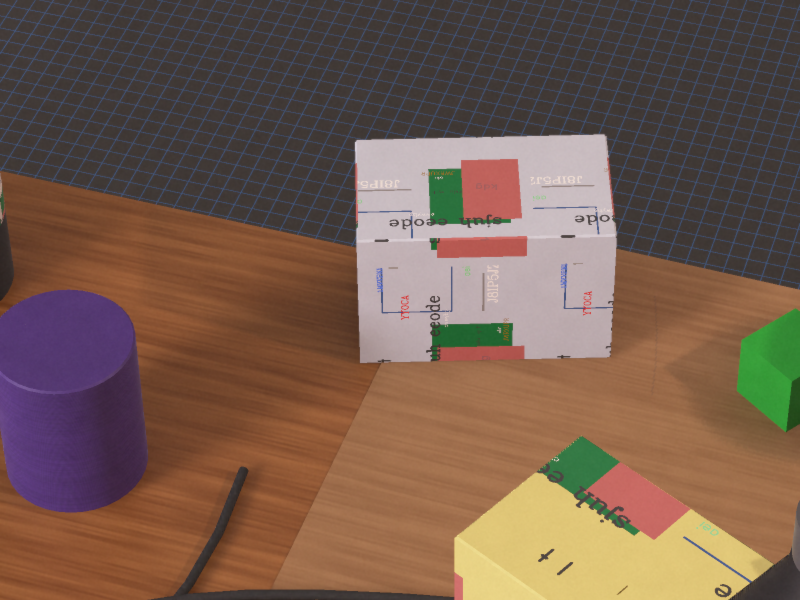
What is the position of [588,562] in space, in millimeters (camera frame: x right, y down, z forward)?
(66, 92, 1035)

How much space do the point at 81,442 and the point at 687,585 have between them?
0.308 m

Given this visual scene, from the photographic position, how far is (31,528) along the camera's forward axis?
125.1cm

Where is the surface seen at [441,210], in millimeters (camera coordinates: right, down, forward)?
(18, -39, 1277)

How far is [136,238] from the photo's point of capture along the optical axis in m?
1.378

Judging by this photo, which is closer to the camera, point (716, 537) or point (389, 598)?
point (716, 537)

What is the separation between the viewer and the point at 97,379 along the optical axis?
121.0cm

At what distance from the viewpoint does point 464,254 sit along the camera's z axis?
127.1cm

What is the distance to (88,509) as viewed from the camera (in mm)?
1256

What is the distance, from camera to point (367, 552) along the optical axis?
1.238 metres

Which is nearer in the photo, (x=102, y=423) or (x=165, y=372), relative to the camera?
(x=102, y=423)

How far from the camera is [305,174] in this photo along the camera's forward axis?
264.0 centimetres

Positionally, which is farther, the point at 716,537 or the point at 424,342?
the point at 424,342

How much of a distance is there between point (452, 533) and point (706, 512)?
0.355ft

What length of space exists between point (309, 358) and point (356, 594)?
143 mm

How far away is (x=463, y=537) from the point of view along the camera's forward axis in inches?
41.12

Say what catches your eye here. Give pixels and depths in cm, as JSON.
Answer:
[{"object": "cylinder", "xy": [71, 401], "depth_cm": 120.9}]
